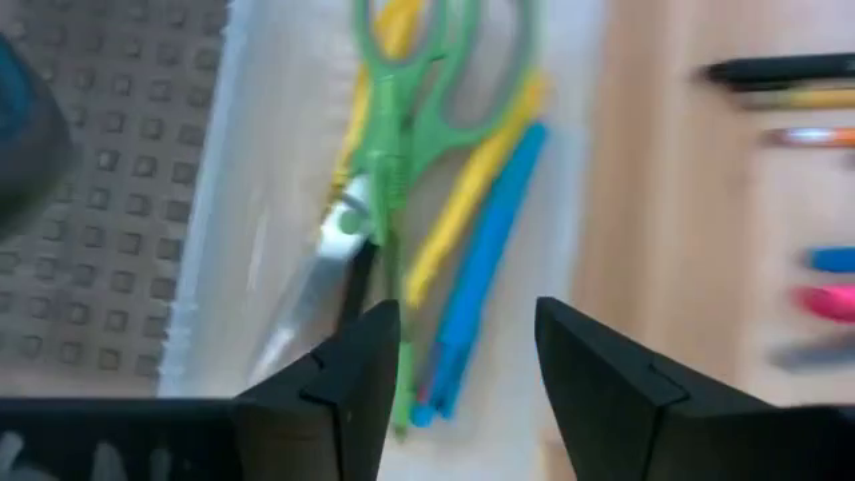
Q: In a NumPy image array indexed as img[row, col] with row 0 at the top, is the row index of the green-handled scissors @ [402, 127] smaller than that of the blue pen @ [484, 269]?
A: Yes
Q: Taking image rows numbered from the bottom, is the row of the yellow pen @ [468, 189] minus the row of the blue pen @ [484, 269] positive or negative?
A: Positive
